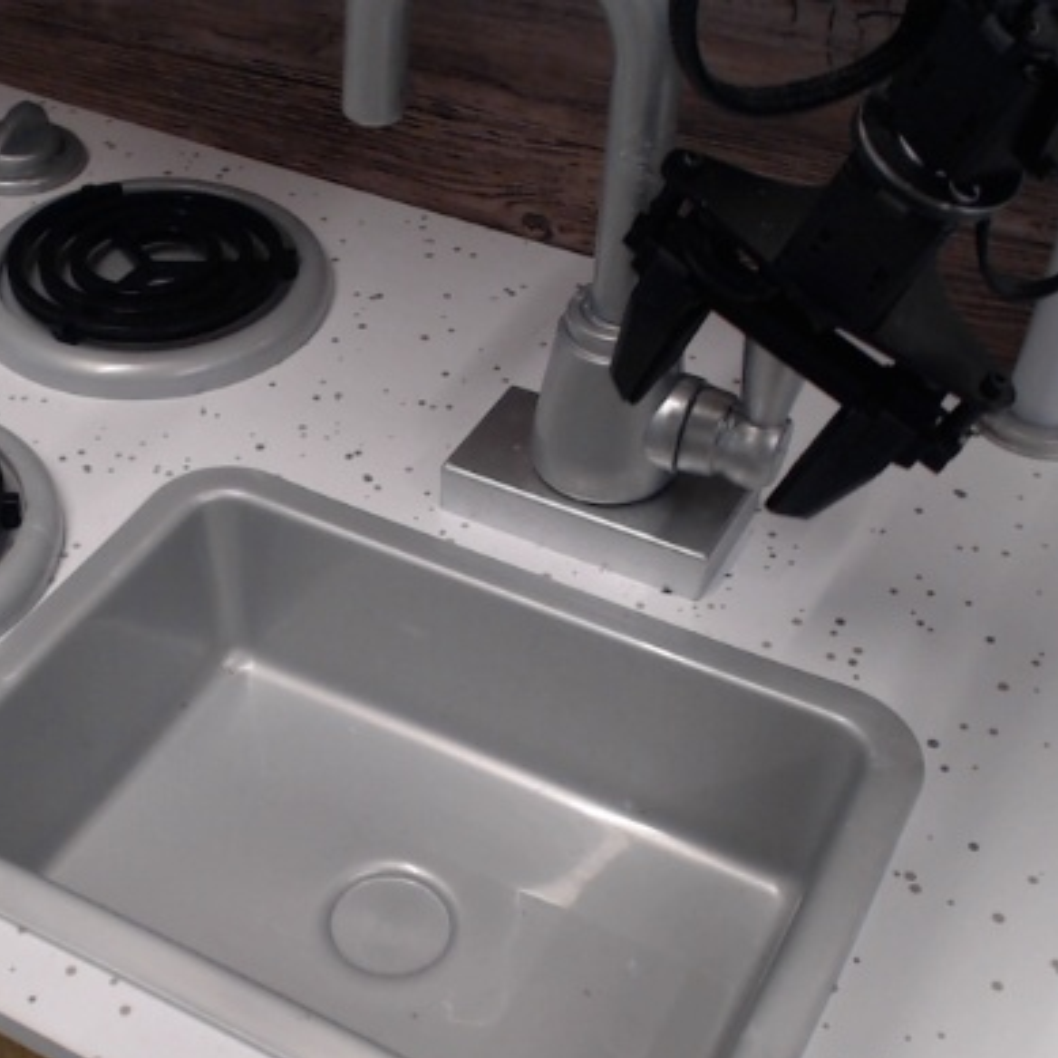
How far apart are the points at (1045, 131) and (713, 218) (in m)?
0.084
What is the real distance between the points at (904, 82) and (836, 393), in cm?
8.6
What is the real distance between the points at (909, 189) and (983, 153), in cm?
1.6
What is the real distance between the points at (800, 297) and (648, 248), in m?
0.046
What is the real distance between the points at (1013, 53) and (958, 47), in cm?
1.3
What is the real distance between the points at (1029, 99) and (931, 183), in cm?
2.7
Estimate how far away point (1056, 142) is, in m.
0.344
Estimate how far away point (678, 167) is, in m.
0.409
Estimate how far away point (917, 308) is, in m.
0.408
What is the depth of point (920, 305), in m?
0.409
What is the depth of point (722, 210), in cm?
40.5
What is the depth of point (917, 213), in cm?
37.1
